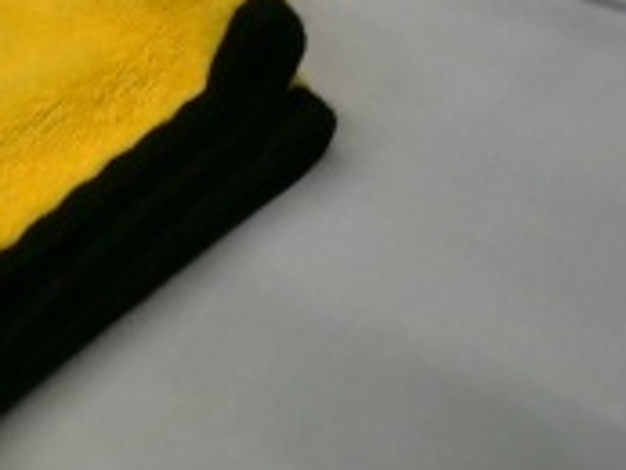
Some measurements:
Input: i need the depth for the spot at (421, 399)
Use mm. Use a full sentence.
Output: Measured from the camera, the spot at (421, 399) is 136 mm away.
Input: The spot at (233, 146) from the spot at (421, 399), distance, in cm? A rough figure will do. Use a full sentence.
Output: A straight line from the spot at (233, 146) to the spot at (421, 399) would be 6 cm long.
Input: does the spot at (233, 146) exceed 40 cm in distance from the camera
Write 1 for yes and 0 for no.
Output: 0
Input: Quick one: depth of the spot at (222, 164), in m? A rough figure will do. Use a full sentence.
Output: The spot at (222, 164) appears at a camera distance of 0.15 m.
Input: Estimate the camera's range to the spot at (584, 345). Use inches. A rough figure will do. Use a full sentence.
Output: From where the picture was taken, the spot at (584, 345) is about 5 in away.
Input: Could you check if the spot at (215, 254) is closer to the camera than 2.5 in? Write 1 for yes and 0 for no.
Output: 0
